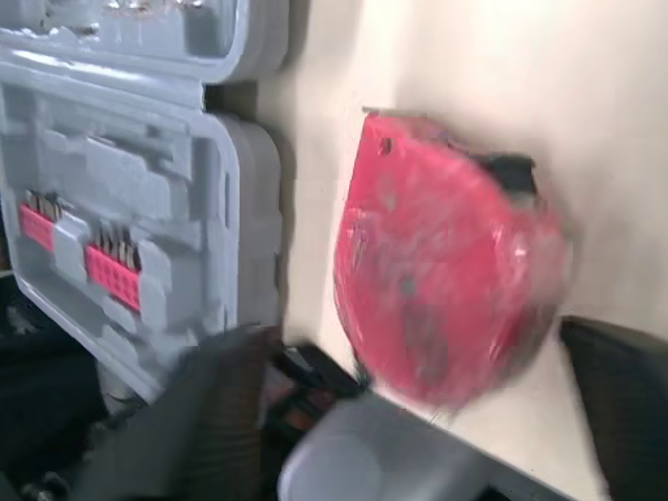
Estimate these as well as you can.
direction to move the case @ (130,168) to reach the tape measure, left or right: right
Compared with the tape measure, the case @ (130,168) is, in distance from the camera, farther.
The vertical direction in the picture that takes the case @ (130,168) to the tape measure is down.
